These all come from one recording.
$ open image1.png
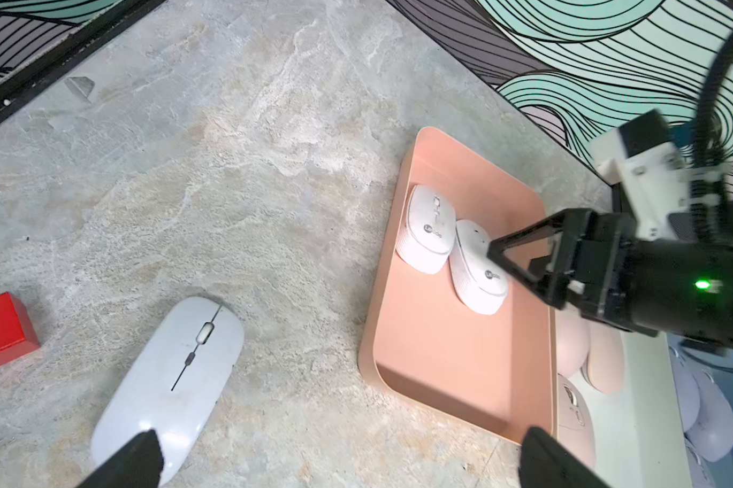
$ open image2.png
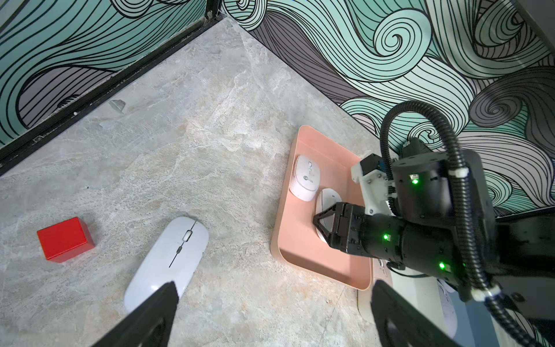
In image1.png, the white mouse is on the left.
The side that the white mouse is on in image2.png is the left.
